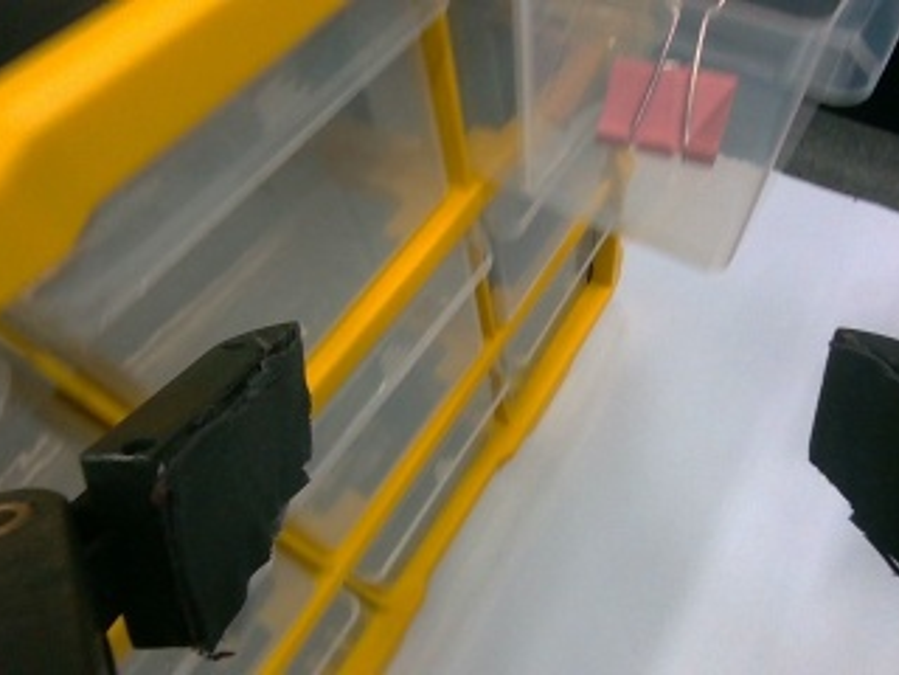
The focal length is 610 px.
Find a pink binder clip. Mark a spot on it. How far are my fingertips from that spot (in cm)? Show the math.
Where the fingertips would meet: pixel (557, 378), depth ≈ 11.4 cm
Pink binder clip: pixel (670, 99), depth ≈ 14.7 cm
Forward = object depth - fingertip depth = 14.7 - 11.4 = 3.3 cm
Right of the fingertips ≈ 3.0 cm
Down from the fingertips ≈ -6.5 cm
Straight-line distance = √(forward² + right² + down²) = √(3.3² + 3.0² + (-6.5)²) = 7.9 cm
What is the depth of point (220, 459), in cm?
7.1
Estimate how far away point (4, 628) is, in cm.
4.8
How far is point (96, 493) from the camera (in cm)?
6.2
